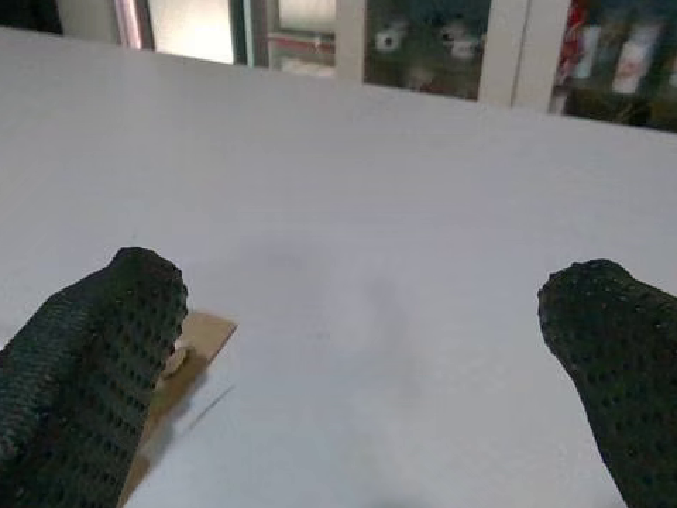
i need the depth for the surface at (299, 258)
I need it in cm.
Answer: 35.0 cm.
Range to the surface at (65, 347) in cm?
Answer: 6.8 cm.
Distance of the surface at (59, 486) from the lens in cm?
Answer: 6.3 cm.
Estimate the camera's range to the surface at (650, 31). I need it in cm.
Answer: 84.4 cm.
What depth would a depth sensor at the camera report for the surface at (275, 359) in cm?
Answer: 28.2 cm.
